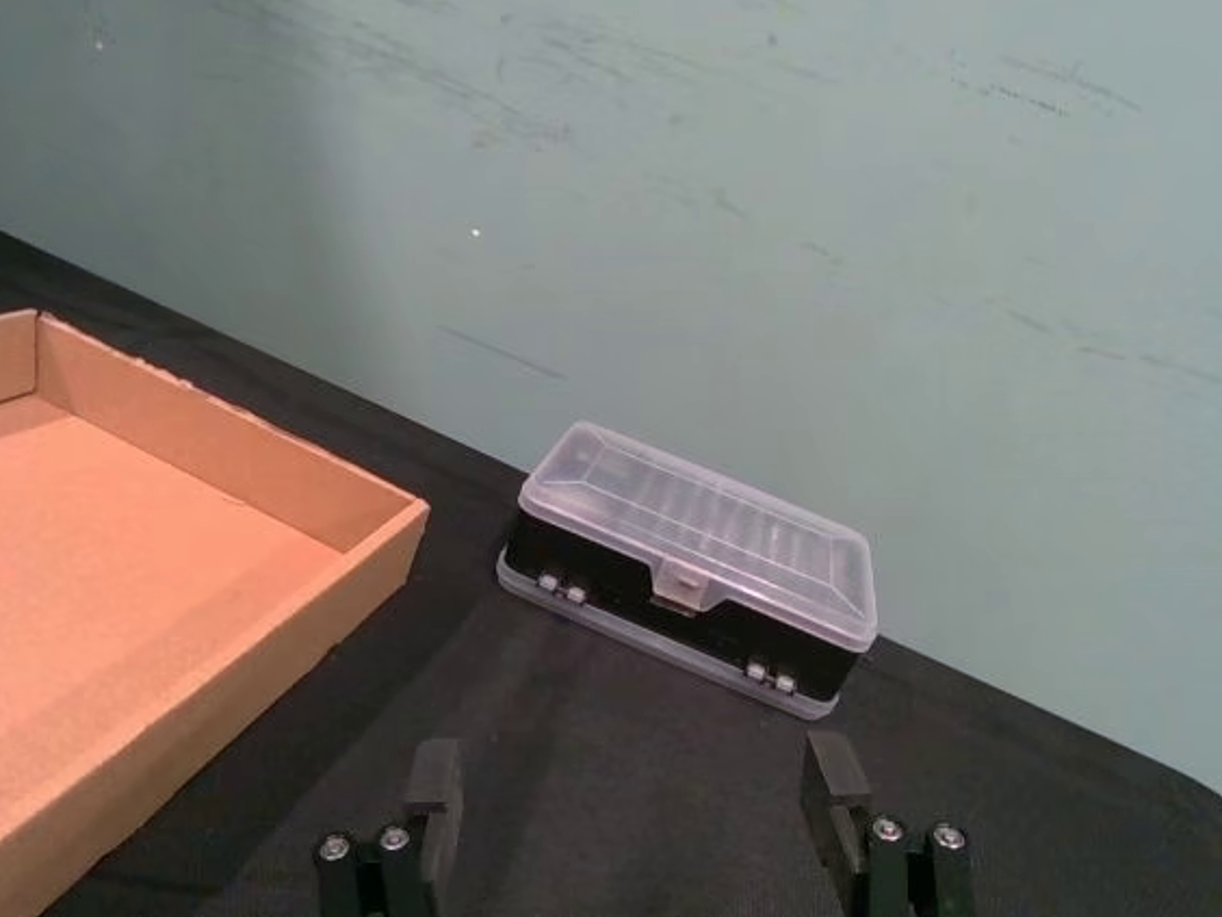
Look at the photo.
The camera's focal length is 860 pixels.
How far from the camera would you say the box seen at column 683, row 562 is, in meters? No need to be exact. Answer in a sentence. The range from the camera to the box seen at column 683, row 562 is 0.36 meters.
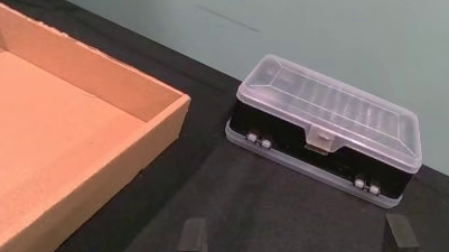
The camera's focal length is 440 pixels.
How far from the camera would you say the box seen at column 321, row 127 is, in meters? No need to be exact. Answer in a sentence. The range from the camera to the box seen at column 321, row 127 is 0.36 meters.
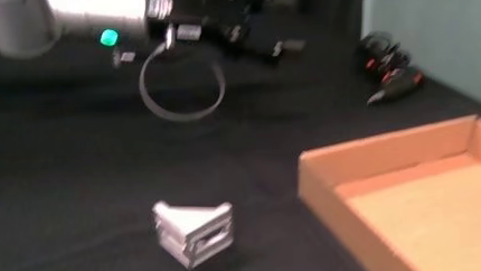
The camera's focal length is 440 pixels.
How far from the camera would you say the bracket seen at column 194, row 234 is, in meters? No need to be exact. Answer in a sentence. The range from the camera to the bracket seen at column 194, row 234 is 0.30 meters.
